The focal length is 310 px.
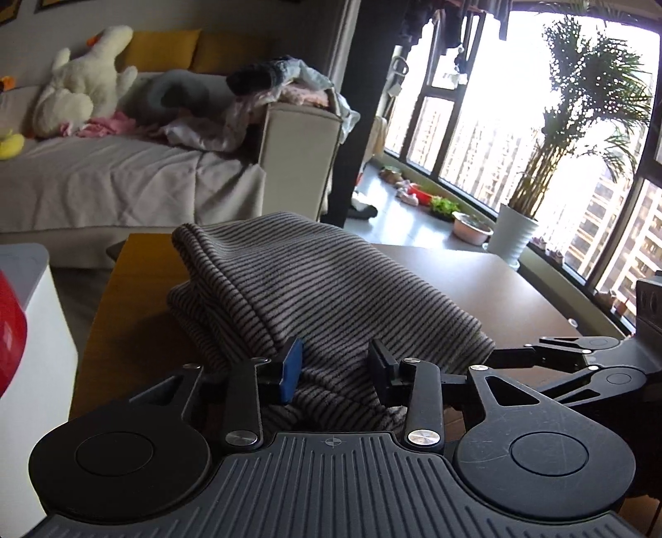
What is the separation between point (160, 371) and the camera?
17.0 cm

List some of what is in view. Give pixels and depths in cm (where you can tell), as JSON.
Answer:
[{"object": "white cabinet", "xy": [33, 331]}, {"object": "potted palm", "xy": [521, 232], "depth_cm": 168.4}]

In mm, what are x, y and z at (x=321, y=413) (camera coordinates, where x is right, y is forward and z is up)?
(-4, 123, -60)

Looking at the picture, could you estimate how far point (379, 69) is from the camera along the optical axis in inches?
48.05

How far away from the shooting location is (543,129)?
1.544 metres

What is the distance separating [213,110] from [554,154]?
1975 millimetres

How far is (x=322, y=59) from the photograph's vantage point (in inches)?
41.99

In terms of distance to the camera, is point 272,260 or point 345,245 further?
point 345,245

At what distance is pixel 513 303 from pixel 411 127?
3.516 metres

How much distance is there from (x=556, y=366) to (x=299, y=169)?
0.852 m

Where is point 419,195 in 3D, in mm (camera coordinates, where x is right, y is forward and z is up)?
(796, 2652, 704)

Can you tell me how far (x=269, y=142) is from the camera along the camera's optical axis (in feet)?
2.707

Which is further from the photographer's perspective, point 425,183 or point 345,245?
point 425,183

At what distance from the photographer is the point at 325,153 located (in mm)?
897

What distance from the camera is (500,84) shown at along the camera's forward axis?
6.669 ft

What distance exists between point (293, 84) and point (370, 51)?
62.7cm

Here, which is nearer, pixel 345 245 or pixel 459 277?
pixel 345 245

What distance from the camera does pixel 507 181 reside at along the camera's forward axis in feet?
7.146
